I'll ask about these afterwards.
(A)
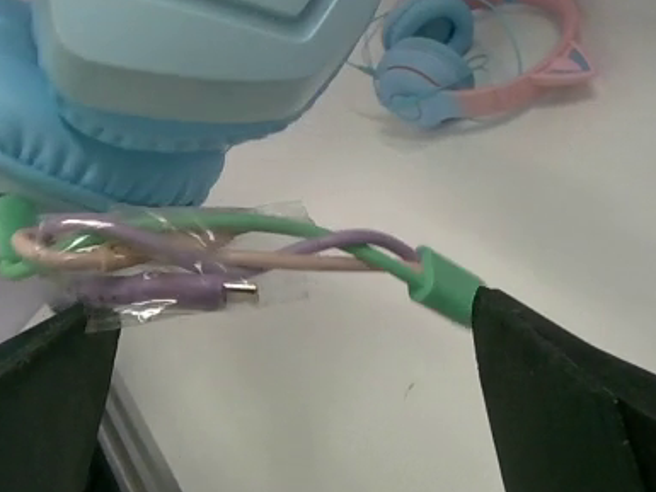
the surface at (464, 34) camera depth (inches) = 25
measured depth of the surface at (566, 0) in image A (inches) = 23
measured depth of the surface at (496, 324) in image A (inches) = 5
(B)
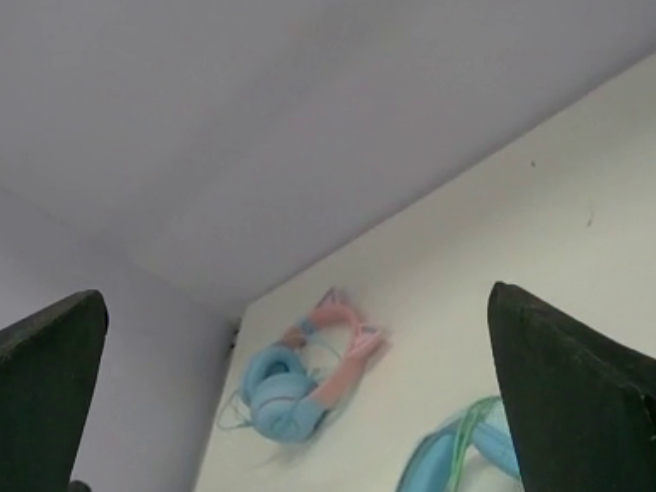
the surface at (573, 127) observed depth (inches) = 29
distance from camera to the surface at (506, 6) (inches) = 28
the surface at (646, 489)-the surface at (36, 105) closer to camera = surface at (646, 489)
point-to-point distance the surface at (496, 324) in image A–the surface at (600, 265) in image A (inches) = 14
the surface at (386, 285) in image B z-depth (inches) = 34
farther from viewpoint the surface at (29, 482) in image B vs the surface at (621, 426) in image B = surface at (29, 482) in image B
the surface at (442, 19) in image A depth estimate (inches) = 25
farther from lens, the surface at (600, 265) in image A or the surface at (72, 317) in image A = surface at (600, 265) in image A
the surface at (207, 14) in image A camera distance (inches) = 5
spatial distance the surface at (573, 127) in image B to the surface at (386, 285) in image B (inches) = 12
